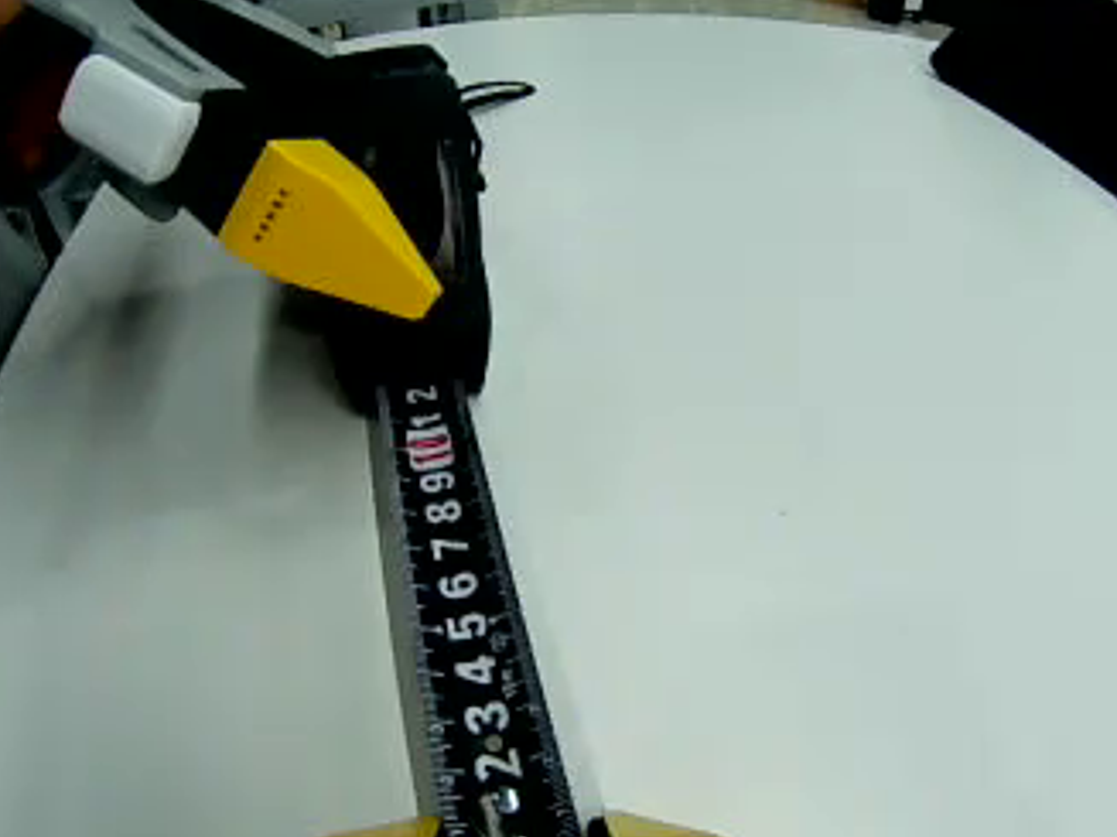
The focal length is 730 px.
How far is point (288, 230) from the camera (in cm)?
14.1
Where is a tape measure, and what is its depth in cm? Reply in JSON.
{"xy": [497, 787], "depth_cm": 11.9}
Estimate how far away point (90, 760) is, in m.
0.133
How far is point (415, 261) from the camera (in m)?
0.152
